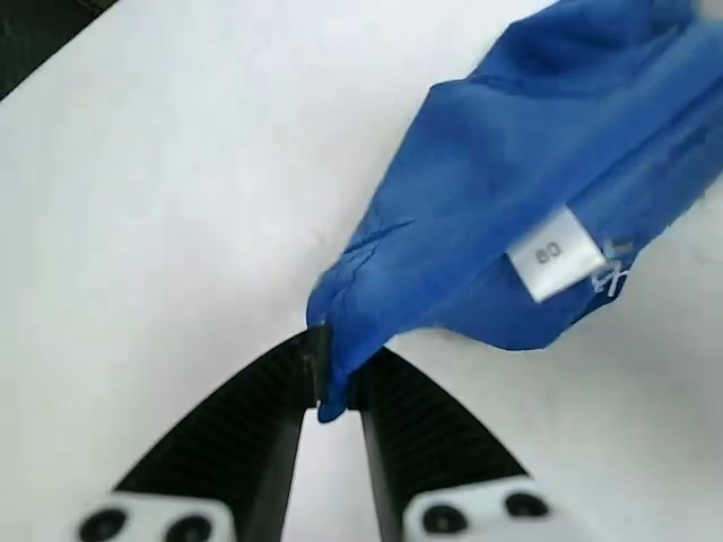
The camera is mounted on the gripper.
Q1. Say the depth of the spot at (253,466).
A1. 9 centimetres

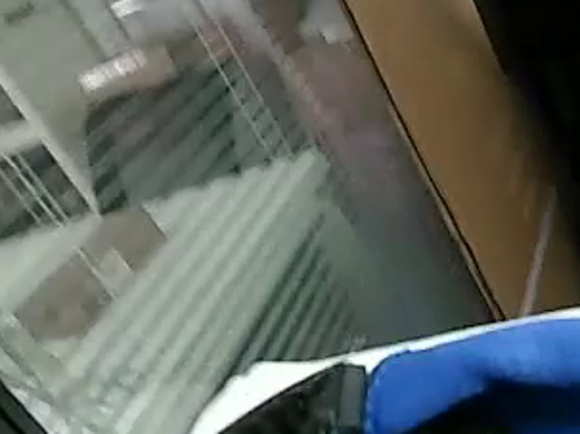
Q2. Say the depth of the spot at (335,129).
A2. 141 centimetres

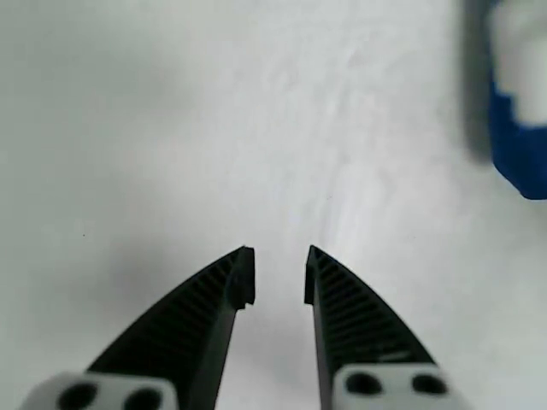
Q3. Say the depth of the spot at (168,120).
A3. 20 centimetres

